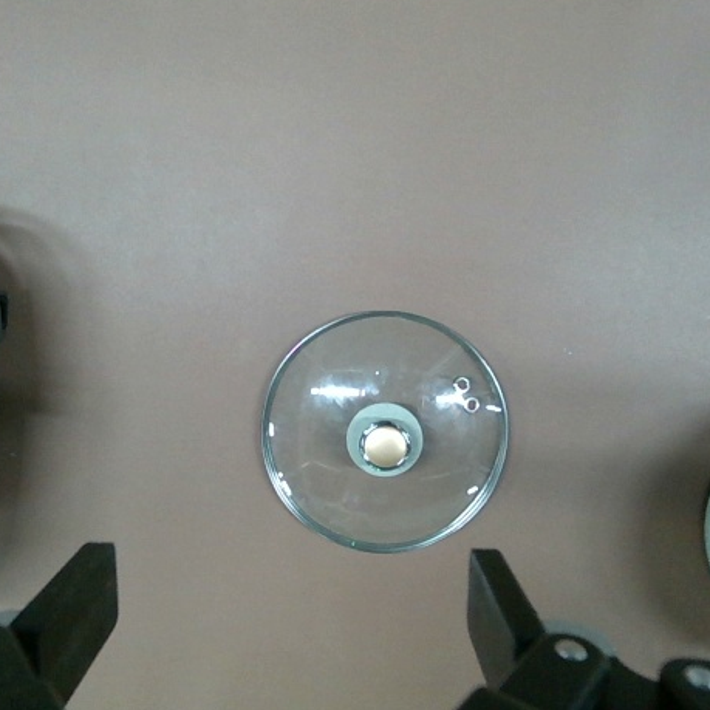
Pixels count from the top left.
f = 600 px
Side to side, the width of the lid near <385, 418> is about 24 centimeters.
